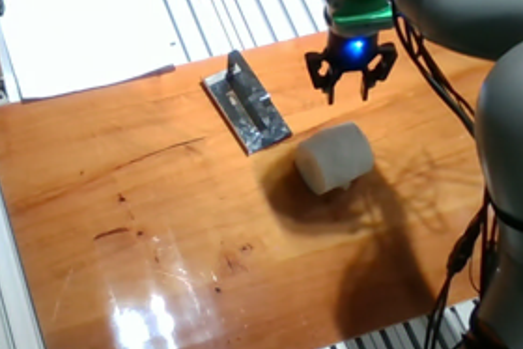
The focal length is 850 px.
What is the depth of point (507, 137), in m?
0.78
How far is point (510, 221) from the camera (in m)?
0.86
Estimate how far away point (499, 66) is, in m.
0.80
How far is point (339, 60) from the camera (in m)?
1.26
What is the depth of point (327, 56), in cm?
125.3
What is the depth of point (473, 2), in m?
0.87
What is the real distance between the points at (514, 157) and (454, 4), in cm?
19.0
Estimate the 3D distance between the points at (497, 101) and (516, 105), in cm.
2.0
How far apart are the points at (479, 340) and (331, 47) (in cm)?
48.9
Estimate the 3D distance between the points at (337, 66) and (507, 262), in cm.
46.8
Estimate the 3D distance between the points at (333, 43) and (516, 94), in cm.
48.8
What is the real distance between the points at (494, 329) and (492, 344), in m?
0.02
